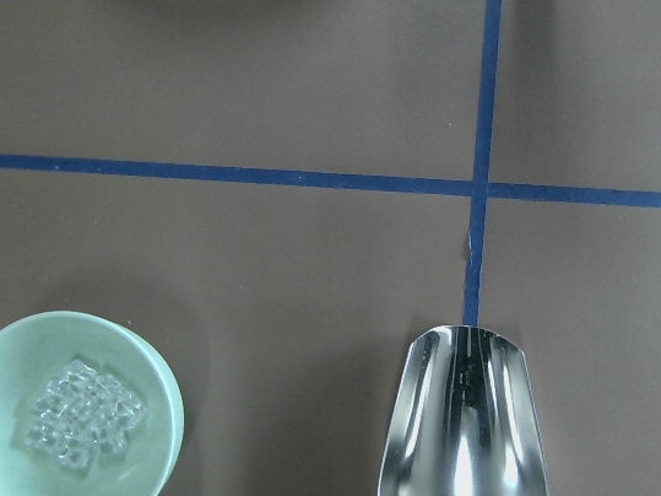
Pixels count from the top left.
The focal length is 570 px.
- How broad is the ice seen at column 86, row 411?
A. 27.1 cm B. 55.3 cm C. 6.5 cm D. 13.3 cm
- C. 6.5 cm
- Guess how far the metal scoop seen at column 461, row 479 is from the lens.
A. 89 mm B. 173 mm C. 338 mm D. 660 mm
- C. 338 mm
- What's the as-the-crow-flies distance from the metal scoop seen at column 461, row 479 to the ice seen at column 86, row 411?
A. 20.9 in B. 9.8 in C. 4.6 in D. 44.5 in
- B. 9.8 in
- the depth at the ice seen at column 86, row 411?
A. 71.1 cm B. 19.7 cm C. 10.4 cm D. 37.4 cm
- D. 37.4 cm
